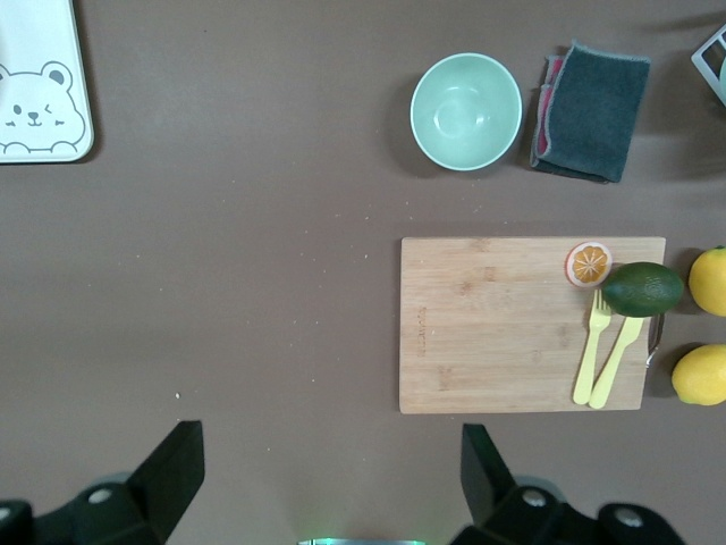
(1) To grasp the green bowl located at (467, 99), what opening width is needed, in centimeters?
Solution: Approximately 11.8 centimeters.
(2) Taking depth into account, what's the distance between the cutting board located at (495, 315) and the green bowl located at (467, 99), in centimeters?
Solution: Approximately 26.5 centimeters.
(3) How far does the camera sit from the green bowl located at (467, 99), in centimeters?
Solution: Approximately 50.1 centimeters.
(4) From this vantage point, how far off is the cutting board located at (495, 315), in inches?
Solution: Approximately 22.2 inches.
